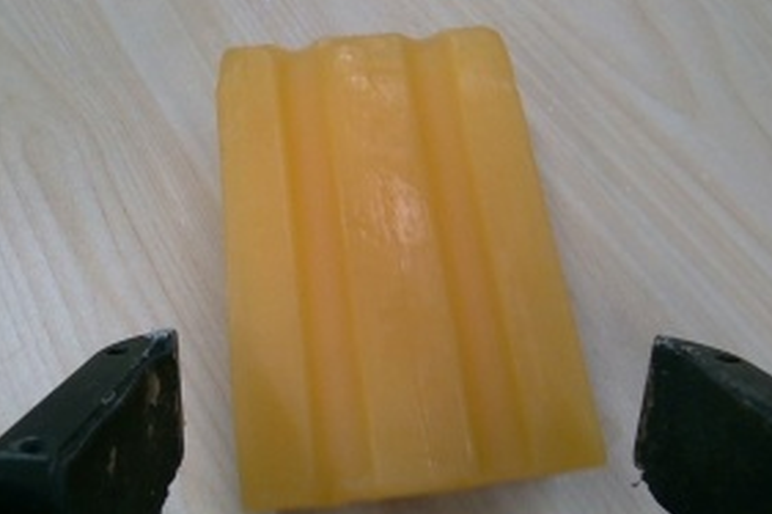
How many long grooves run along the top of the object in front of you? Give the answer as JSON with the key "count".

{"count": 2}

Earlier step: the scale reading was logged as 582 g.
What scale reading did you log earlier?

The scale reading logged earlier was 582 g.

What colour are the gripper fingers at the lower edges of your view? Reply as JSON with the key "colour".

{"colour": "black"}

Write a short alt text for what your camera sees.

A yellow-orange grooved block lies on a pale wood-grain surface between two gripper fingers.

the block @ <402, 265>, width
(Unit: cm) Tell me briefly.

roughly 7.2 centimetres

